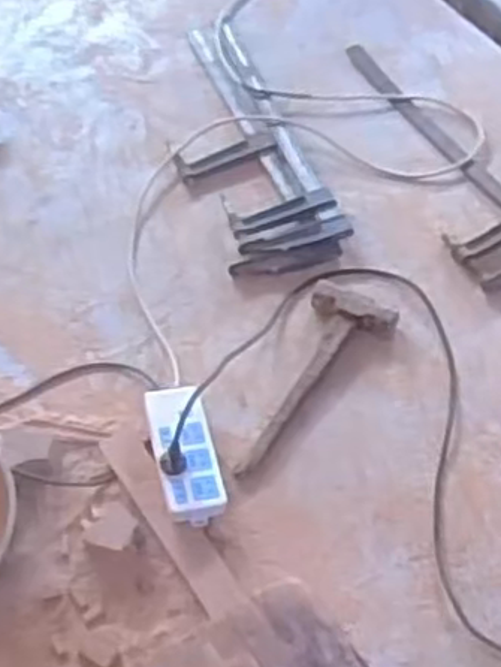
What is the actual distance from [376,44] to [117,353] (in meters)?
0.82

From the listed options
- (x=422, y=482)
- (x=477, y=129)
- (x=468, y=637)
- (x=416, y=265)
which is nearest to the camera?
(x=468, y=637)

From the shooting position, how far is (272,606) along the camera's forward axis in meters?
0.50

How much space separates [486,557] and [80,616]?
1.725 feet

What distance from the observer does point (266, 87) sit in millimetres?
1726

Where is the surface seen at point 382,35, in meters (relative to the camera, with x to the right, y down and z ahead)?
(0.249, -0.561, 1.865)

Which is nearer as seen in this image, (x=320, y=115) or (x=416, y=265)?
(x=416, y=265)

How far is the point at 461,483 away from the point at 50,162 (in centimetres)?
85.8

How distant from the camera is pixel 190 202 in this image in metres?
1.59

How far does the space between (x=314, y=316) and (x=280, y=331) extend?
55 millimetres

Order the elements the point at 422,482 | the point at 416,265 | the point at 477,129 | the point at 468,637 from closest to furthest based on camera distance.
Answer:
the point at 468,637 < the point at 422,482 < the point at 416,265 < the point at 477,129

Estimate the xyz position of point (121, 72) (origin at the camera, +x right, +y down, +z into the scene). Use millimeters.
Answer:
(-229, -464, 1767)

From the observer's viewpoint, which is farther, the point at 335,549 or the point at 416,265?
the point at 416,265

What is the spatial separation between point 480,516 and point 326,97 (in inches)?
31.10

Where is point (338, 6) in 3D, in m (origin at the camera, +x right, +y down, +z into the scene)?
(0.168, -0.619, 1.886)

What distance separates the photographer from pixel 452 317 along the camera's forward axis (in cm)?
145.3

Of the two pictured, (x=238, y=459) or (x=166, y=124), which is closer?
(x=238, y=459)

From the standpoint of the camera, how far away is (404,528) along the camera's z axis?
1.27 m

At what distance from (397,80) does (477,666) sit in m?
1.03

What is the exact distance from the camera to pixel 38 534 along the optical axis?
128.0 cm

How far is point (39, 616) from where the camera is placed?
47.40 inches

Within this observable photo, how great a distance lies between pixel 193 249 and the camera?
1.51 meters

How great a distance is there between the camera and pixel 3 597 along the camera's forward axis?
1.23 m
